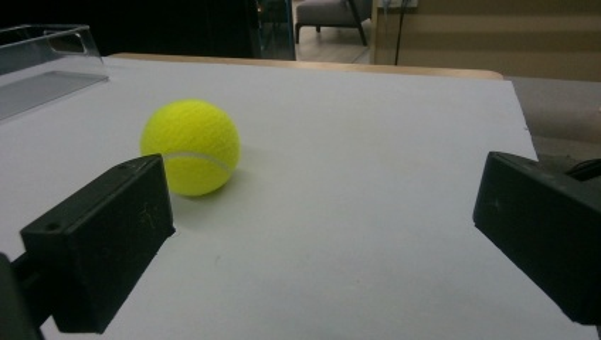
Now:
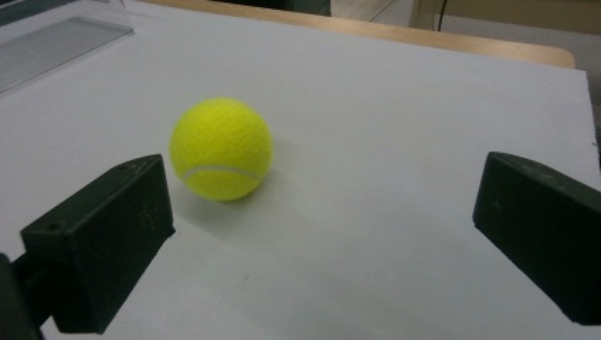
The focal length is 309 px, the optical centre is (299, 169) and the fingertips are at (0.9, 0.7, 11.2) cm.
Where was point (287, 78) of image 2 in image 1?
[254, 103]
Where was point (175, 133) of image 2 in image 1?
[145, 128]
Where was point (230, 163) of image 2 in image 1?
[198, 149]
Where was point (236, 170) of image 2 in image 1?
[204, 156]
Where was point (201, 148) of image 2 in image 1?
[171, 136]
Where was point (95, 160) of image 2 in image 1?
[66, 181]
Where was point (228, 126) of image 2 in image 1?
[196, 116]
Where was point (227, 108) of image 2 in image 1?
[196, 103]
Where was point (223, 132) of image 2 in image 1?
[191, 121]
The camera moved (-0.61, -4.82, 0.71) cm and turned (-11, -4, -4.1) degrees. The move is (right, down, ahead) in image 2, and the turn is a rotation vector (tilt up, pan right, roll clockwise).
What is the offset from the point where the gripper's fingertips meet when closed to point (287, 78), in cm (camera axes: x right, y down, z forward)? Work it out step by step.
Same point in image 1: (254, 103)
Lens distortion: small
Corrected for the turn = (254, 103) rotated by (11, 4, 4.1) degrees = (281, 36)
Disparity in y = 36 - 78 = -42 px
Pixels from centre = 36 - 169 = -133 px
Depth = (focal length × move down - pixels from centre × move ahead) / disparity = (309 × (-4.82) - (-133) × 0.71) / (-42) = (-1489.38 - (-94.43)) / (-42) = -1394.95 / (-42) = 33.2 cm
Right of the camera = (x - centre x) × depth / focal length = (287 - 299) × 33.2 / 309 = -1.3 cm
Down from the camera = (y - centre y) × depth / focal length = (78 - 169) × 33.2 / 309 = -9.8 cm
From the fingertips = (right, down, depth) - fingertips = (-1.3, -9.8, 33.2) - (0.9, 0.7, 11.2) = (-2.2, -10.5, 22.0) cm
Would closing now pinch that exact spot? no
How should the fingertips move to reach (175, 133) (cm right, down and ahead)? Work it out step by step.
Same point in image 1: (145, 128)
Lens distortion: small
Corrected for the turn = (145, 128) rotated by (11, 4, 4.1) degrees = (170, 57)
Disparity in y = 57 - 133 = -76 px
Pixels from centre = 57 - 169 = -112 px
Depth = (focal length × move down - pixels from centre × move ahead) / disparity = (309 × (-4.82) - (-112) × 0.71) / (-76) = (-1489.38 - (-79.52)) / (-76) = -1409.86 / (-76) = 18.6 cm
Right of the camera = (x - centre x) × depth / focal length = (175 - 299) × 18.6 / 309 = -7.5 cm
Down from the camera = (y - centre y) × depth / focal length = (133 - 169) × 18.6 / 309 = -2.2 cm
From the fingertips = (right, down, depth) - fingertips = (-7.5, -2.2, 18.6) - (0.9, 0.7, 11.2) = (-8.4, -2.9, 7.4) cm
Would closing now pinch that exact spot? no
